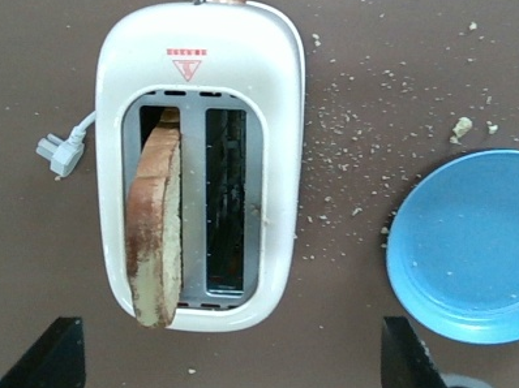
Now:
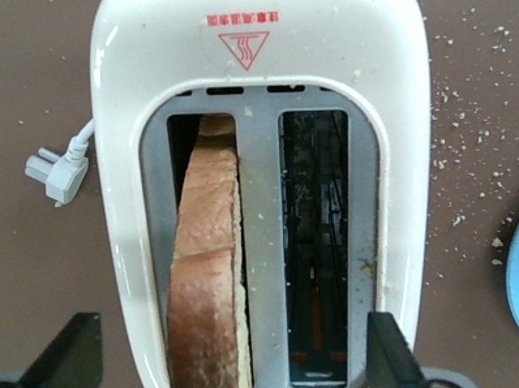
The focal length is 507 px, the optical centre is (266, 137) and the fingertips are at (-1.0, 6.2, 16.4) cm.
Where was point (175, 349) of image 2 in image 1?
[129, 221]
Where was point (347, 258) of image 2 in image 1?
[244, 204]
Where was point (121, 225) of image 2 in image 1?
[106, 172]
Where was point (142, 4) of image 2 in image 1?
[131, 39]
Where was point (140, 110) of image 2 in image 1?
[123, 100]
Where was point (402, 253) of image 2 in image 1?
[277, 200]
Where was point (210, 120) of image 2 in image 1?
[167, 113]
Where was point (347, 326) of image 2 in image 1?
[243, 249]
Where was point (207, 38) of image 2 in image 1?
[166, 61]
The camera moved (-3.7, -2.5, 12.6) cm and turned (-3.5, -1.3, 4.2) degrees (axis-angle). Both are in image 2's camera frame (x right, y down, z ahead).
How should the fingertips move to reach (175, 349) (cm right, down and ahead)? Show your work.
Match in image 1: (129, 221)
Lens distortion: small
Corrected for the turn = (129, 221) rotated by (3.5, 1.3, -4.2) degrees = (148, 198)
Parallax in y = 198 − 349 = -151 px
Pixels from centre = 198 − 137 = 61 px
Depth = (focal length × move down − pixels from centre × move ahead) ÷ parallax = (507 × (-2.5) − 61 × 12.6) ÷ (-151) = (-1267.5 − 768.6) ÷ (-151) = -2036.1 ÷ (-151) = 13.5 cm
Right of the camera = (x − centre x) × depth ÷ focal length = (175 − 266) × 13.5 ÷ 507 = -2.4 cm
Down from the camera = (y − centre y) × depth ÷ focal length = (349 − 137) × 13.5 ÷ 507 = 5.6 cm
From the fingertips = (right, down, depth) − fingertips = (-2.4, 5.6, 13.5) − (-1.0, 6.2, 16.4) = (-1.4, -0.6, -2.9) cm
Between the fingers? maybe
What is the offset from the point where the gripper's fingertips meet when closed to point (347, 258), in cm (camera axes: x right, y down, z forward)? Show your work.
Match in image 1: (244, 204)
Lens distortion: small
Corrected for the turn = (244, 204) rotated by (3.5, 1.3, -4.2) degrees = (259, 174)
Parallax in x = 259 − 347 = -88 px
Pixels from centre = 259 − 266 = -7 px
Depth = (focal length × move right − pixels from centre × move ahead) ÷ parallax = (507 × (-3.7) − (-7) × 12.6) ÷ (-88) = (-1875.9 − (-88.2)) ÷ (-88) = -1787.7 ÷ (-88) = 20.3 cm
Right of the camera = (x − centre x) × depth ÷ focal length = (347 − 266) × 20.3 ÷ 507 = 3.2 cm
Down from the camera = (y − centre y) × depth ÷ focal length = (258 − 137) × 20.3 ÷ 507 = 4.8 cm
From the fingertips = (right, down, depth) − fingertips = (3.2, 4.8, 20.3) − (-1.0, 6.2, 16.4) = (4.2, -1.4, 3.9) cm
Between the fingers? no
